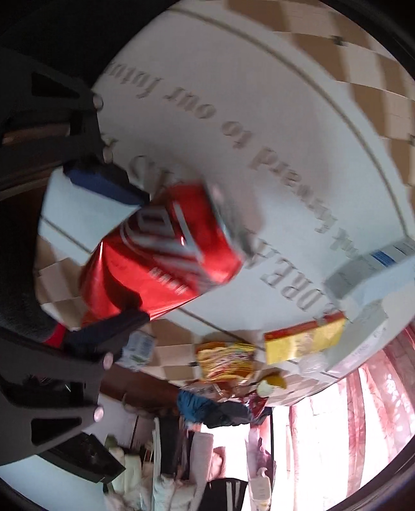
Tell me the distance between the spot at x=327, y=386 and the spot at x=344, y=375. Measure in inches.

Somewhere around 2.0 inches.

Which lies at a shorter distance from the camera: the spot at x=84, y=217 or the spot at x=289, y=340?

It looks like the spot at x=84, y=217 is nearer.

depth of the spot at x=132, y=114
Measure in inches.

I'd estimate 4.4 inches.

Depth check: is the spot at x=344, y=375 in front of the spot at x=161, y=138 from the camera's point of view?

no

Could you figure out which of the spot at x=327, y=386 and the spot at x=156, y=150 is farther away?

the spot at x=327, y=386

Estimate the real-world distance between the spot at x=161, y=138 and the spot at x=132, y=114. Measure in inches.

1.3 inches or so.

